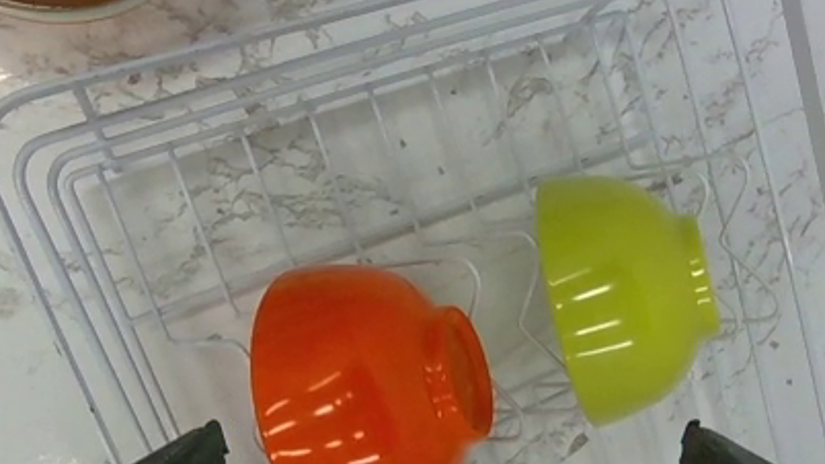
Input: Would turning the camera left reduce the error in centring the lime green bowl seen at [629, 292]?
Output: no
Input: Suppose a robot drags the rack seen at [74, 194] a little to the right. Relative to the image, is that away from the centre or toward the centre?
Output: toward the centre
